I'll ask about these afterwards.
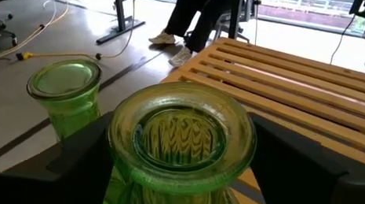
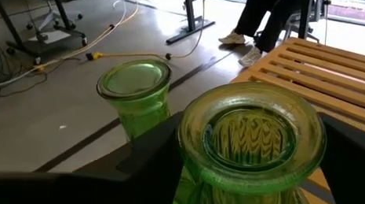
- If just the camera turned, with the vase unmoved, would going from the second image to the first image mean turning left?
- No.
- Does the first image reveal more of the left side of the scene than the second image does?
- No.
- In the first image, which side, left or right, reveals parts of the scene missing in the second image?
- Right.
